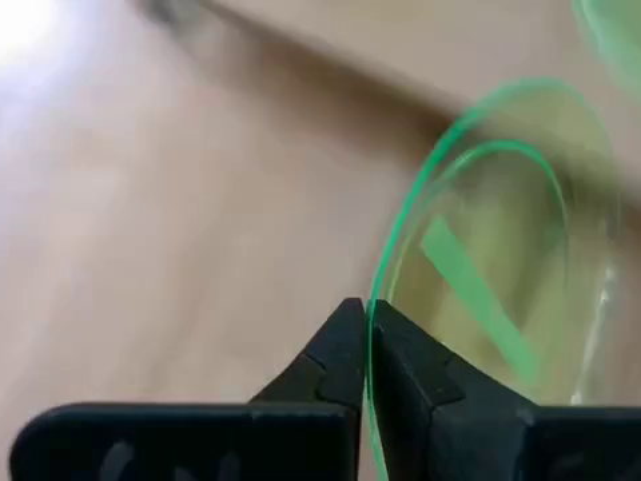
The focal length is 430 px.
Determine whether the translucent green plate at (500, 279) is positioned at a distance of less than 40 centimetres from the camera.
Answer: yes
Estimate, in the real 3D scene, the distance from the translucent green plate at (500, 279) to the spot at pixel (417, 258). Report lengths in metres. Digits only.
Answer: 0.042
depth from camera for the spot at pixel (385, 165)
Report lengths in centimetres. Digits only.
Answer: 22.8
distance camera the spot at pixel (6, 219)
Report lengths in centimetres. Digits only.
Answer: 23.2
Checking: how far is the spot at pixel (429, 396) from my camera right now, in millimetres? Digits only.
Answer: 61
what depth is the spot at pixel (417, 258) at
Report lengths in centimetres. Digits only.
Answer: 21.6
